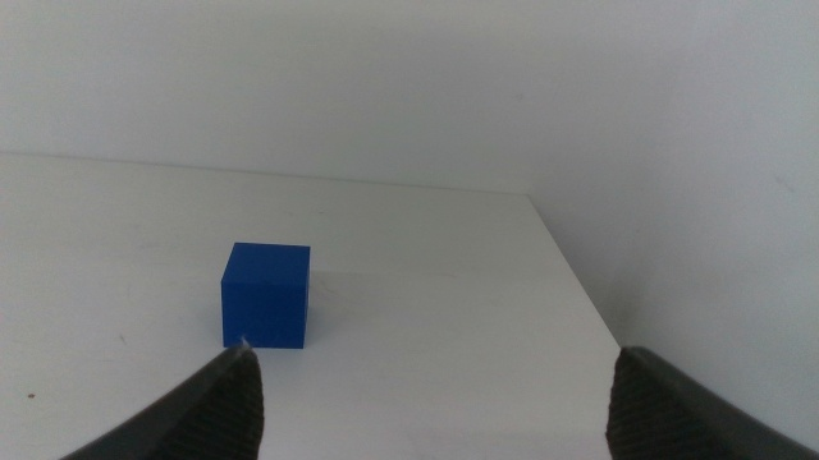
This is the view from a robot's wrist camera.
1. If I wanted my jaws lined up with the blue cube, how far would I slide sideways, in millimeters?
left: 96 mm
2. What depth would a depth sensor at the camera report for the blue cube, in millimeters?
about 365 mm
